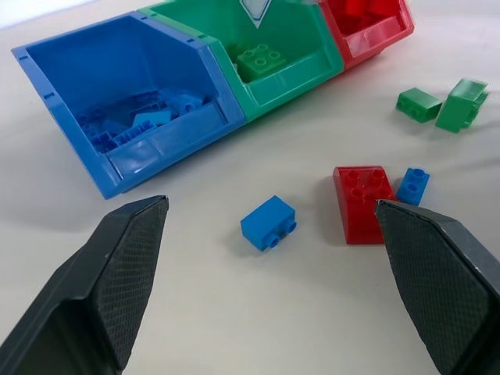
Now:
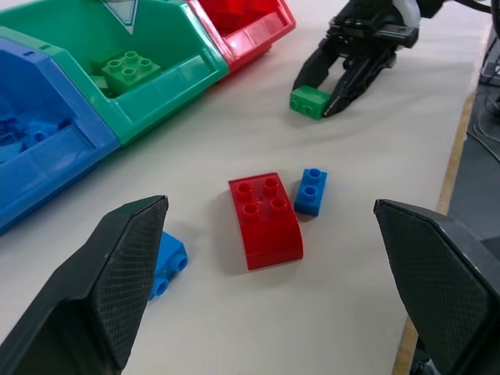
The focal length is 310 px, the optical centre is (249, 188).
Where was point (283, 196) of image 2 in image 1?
[388, 188]
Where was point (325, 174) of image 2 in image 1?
[428, 176]
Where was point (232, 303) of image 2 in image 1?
[331, 267]
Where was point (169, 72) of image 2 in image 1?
[293, 65]
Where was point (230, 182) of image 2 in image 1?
[338, 168]
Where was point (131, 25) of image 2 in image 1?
[259, 20]
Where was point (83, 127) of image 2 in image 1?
[222, 104]
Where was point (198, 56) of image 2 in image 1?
[319, 53]
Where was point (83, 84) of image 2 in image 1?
[226, 69]
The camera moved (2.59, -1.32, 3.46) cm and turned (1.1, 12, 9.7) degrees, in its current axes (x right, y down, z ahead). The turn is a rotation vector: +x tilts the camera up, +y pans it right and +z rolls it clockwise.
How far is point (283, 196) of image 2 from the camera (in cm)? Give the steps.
Same point in image 1: (388, 188)
Lens distortion: small
Without the rotation = (388, 188) rotated by (-1.1, -12, -9.7) degrees = (315, 177)
Disparity in x = 315 - 283 = 32 px
Pixels from centre = 315 - 249 = 66 px
Depth = (focal length × move right - pixels from centre × move ahead) / disparity = (310 × 2.59 - 66 × 3.46) / 32 = (802.9 - 228.36) / 32 = 574.54 / 32 = 18.0 cm
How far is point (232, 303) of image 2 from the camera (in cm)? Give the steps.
Same point in image 1: (331, 267)
Lens distortion: small
Without the rotation = (331, 267) rotated by (-1.1, -12, -9.7) degrees = (277, 261)
Disparity in x = 277 - 232 = 45 px
Pixels from centre = 277 - 249 = 28 px
Depth = (focal length × move right - pixels from centre × move ahead) / disparity = (310 × 2.59 - 28 × 3.46) / 45 = (802.9 - 96.88) / 45 = 706.02 / 45 = 15.7 cm
